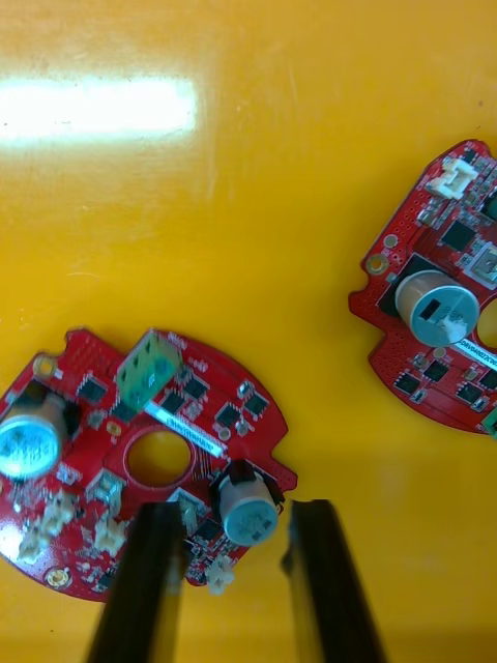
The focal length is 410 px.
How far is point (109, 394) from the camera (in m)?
0.12
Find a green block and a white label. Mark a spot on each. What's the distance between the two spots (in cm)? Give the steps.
Green block: pixel (152, 363), depth ≈ 11.2 cm
White label: pixel (194, 433), depth ≈ 12.2 cm
Gap across the image ≈ 2.4 cm
Depth gap = 12.2 - 11.2 = 1.0 cm
Total distance = sqrt(gap across the image^2 + depth gap^2) = sqrt(2.4^2 + 1.0^2) = 2.6 cm
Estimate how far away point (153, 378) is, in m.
0.11
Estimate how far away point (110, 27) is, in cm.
9.6
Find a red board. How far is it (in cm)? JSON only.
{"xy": [75, 549], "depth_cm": 12.5}
